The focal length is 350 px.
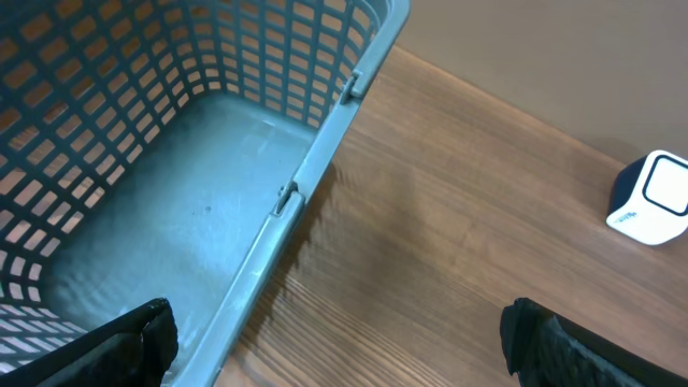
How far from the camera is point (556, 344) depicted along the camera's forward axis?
0.076m

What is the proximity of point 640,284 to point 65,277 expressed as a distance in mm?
798

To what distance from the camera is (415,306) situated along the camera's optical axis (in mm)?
466

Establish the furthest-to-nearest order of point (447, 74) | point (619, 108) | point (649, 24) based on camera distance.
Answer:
point (447, 74)
point (619, 108)
point (649, 24)

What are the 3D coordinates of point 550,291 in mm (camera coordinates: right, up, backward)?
(299, -142, -503)

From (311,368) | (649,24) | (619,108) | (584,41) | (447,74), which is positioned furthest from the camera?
(447,74)

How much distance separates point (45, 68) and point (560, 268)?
67.0cm

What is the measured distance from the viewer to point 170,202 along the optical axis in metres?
0.473

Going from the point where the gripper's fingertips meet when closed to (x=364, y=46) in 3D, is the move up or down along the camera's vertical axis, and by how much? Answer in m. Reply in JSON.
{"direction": "up", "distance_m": 0.182}

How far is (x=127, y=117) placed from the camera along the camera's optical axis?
431 mm

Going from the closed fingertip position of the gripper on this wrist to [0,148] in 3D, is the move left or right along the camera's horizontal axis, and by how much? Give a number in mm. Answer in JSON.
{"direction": "left", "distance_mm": 306}

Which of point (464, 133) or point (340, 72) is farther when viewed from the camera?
point (464, 133)

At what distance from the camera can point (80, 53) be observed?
332 mm

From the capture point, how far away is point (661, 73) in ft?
1.683

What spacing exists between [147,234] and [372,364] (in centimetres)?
33.0

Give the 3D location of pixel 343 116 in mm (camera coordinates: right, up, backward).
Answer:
(-1, 53, -240)

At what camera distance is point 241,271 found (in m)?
0.178

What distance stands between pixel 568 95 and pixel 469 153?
205 mm

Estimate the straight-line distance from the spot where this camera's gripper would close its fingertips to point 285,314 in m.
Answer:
0.370

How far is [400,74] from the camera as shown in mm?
672

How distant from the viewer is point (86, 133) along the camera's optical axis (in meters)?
0.410

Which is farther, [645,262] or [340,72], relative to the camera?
[645,262]

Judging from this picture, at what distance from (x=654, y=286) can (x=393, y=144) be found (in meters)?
0.458

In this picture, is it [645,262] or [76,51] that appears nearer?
[76,51]

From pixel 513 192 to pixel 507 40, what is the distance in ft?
0.857

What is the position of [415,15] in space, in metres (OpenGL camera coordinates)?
(0.130, 0.330, -0.641)

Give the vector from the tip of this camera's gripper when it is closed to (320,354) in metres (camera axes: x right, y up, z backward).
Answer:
(-0.029, -0.161, -0.327)
